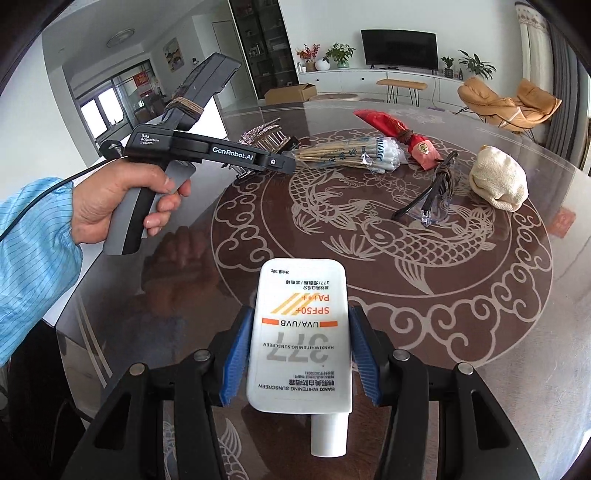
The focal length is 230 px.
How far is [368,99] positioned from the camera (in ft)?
6.93

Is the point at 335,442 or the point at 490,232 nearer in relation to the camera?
the point at 335,442

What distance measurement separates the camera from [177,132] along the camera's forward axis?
0.13 meters

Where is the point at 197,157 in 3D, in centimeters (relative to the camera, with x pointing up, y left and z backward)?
(7.0, 7.5, -14.5)

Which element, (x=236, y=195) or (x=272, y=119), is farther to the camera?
(x=272, y=119)

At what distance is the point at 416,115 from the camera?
0.34 m

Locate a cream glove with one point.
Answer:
(497, 179)

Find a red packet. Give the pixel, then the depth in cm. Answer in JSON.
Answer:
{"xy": [395, 129], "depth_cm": 21.3}

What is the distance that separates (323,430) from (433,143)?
0.34 metres

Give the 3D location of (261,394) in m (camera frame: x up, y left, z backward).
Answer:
(-0.058, 0.016, -0.080)

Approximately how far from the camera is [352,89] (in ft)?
7.18

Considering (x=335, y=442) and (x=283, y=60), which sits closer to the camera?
(x=335, y=442)

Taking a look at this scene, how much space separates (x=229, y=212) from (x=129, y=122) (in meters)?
5.43

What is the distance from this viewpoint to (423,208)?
0.15m

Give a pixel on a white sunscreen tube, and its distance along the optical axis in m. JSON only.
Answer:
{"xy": [300, 340], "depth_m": 0.097}

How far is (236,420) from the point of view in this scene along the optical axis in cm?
9.9

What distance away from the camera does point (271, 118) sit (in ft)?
1.45

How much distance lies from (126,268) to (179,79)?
5.05 m

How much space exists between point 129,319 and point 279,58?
11.510 feet

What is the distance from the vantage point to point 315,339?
0.10m
